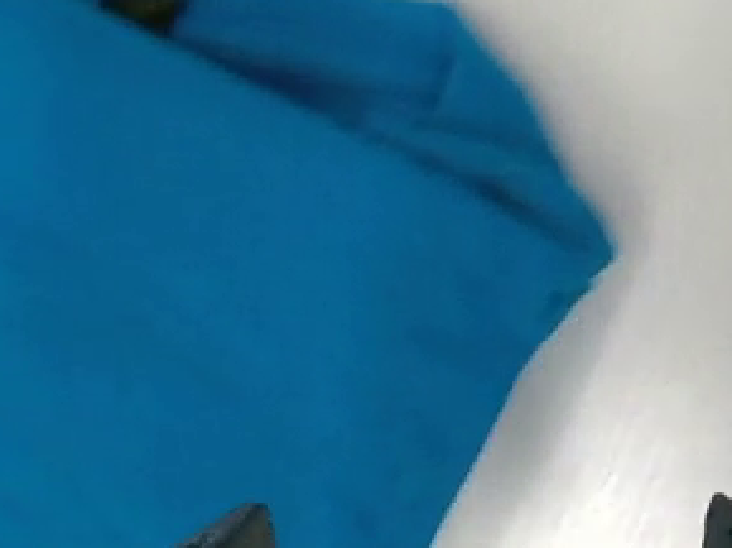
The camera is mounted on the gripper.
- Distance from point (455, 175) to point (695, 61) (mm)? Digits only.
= 65
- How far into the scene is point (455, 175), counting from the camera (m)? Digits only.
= 0.233
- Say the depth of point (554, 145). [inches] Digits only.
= 9.4
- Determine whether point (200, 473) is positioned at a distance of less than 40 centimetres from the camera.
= yes
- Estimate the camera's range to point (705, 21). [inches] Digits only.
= 9.3
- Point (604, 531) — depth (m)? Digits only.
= 0.239
